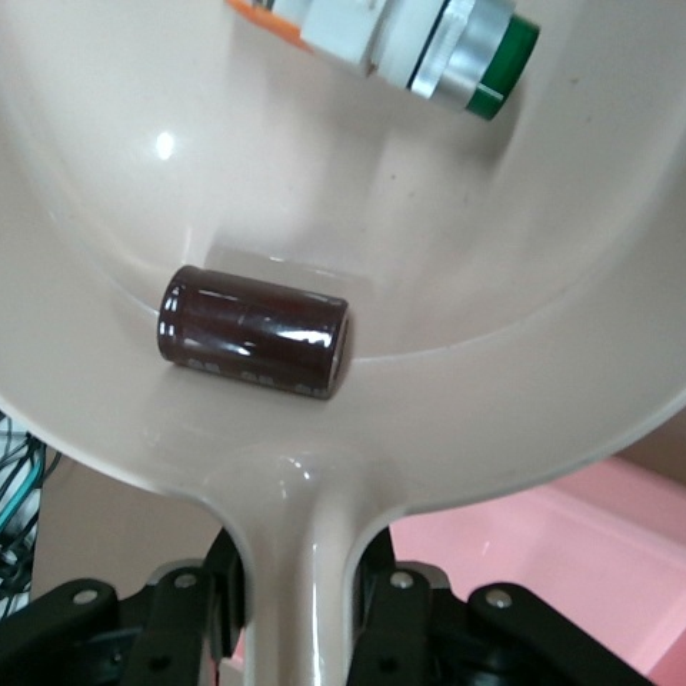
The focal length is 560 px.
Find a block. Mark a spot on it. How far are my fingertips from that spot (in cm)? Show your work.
Where the fingertips would meet: at (307, 558), depth: about 16.4 cm
Block: at (252, 332), depth: about 16.5 cm
Ahead = object depth - fingertip depth = 16.5 - 16.4 = 0.1 cm
Right of the fingertips: about -1.6 cm
Down from the fingertips: about -6.7 cm
Distance = sqrt(ahead^2 + right^2 + down^2) = sqrt(0.1^2 + (-1.6)^2 + (-6.7)^2) = 6.9 cm
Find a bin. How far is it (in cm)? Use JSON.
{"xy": [652, 572], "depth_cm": 39.9}
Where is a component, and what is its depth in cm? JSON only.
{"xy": [380, 36], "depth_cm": 14.4}
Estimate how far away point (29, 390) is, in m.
0.14
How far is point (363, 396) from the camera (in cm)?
17.4
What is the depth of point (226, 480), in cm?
14.6
